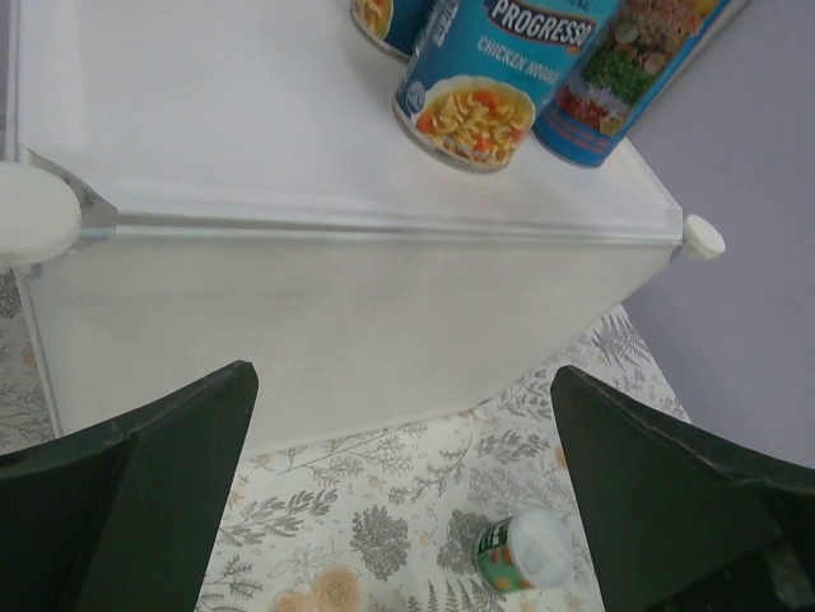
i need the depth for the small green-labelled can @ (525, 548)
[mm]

434 mm

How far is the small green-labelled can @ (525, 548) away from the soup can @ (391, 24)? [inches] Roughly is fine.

17 in

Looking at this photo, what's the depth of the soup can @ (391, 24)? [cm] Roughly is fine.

33 cm

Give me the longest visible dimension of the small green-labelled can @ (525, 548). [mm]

89 mm

